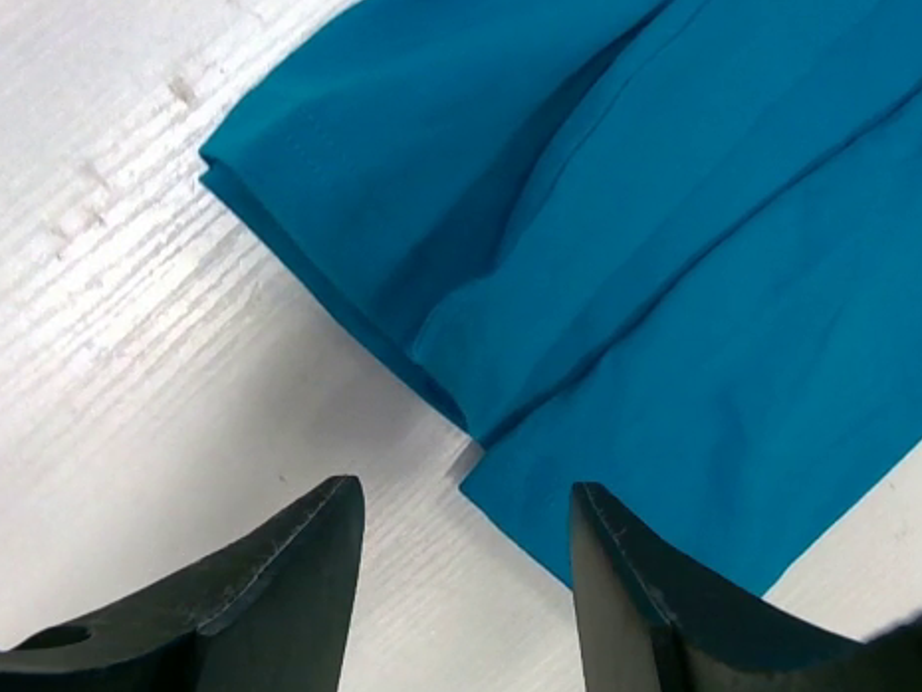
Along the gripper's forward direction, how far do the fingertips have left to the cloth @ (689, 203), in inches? 3.9 inches
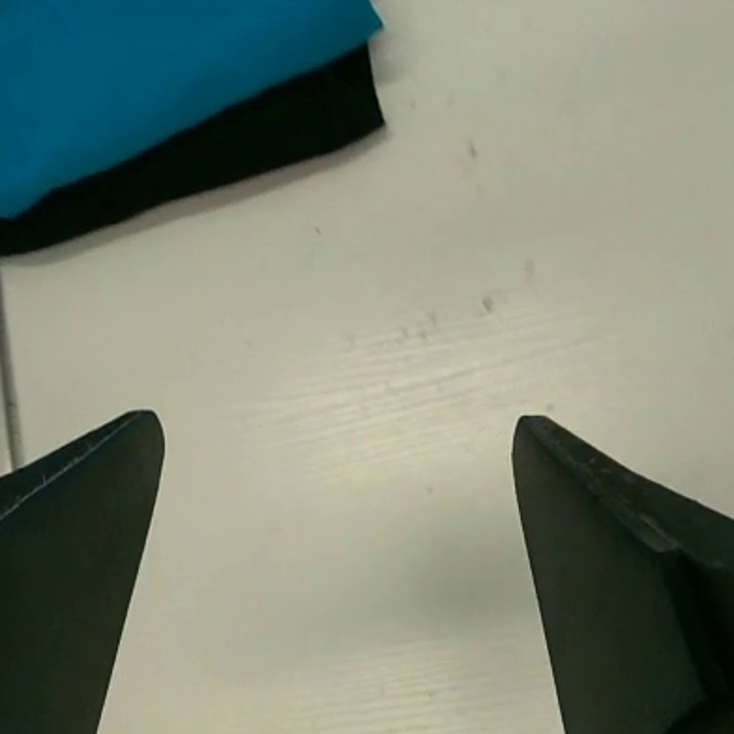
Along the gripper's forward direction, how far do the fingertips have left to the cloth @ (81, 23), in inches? 11.1 inches
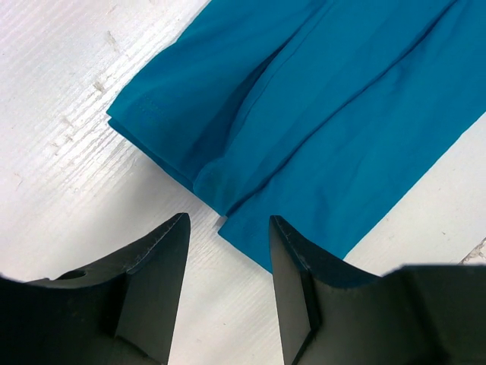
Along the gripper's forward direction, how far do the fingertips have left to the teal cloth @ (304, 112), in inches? 3.6 inches
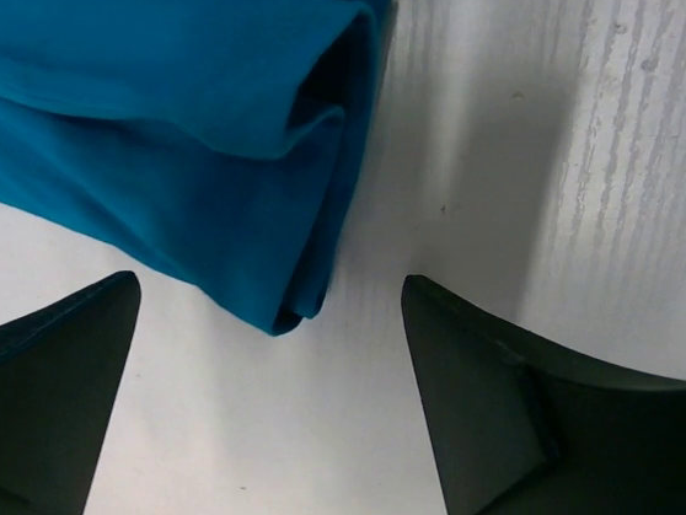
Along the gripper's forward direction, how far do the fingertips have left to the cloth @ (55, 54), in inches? 1.8 inches
